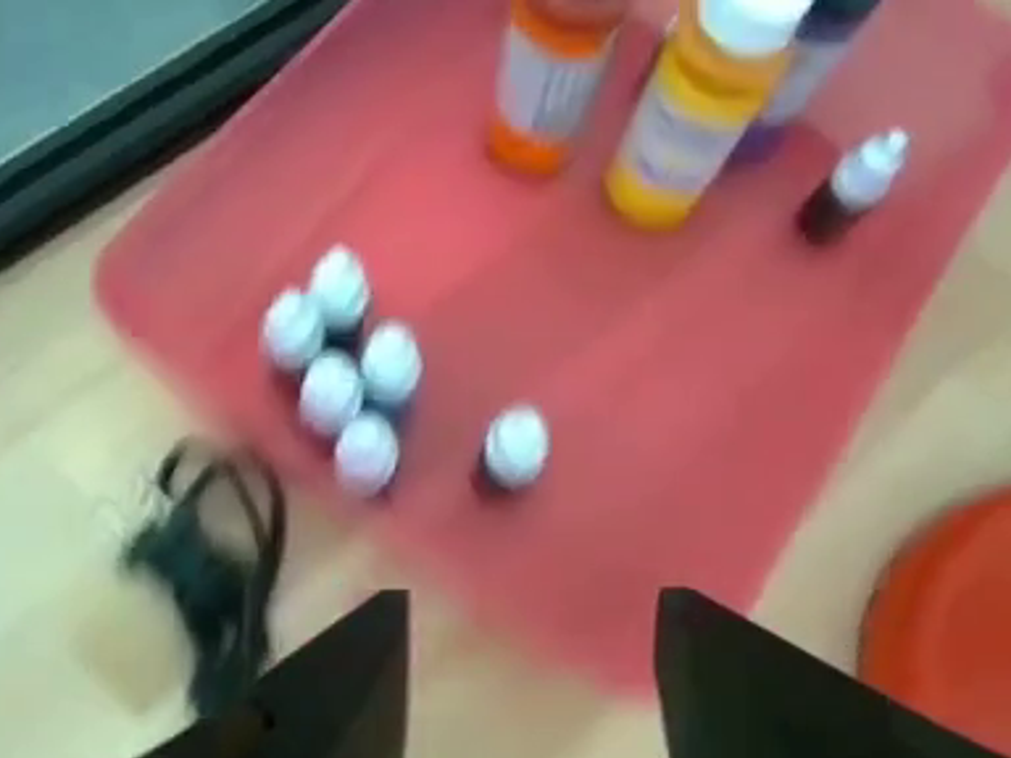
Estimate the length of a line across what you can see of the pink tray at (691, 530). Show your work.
True size ≈ 24.3 cm
Opposite edges: (300, 58), (872, 394)
Size in the image = √((872 − 300)² + (394 − 58)²) = 663 px
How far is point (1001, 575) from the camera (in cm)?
26.3
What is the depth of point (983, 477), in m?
0.30
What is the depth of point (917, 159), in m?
0.34
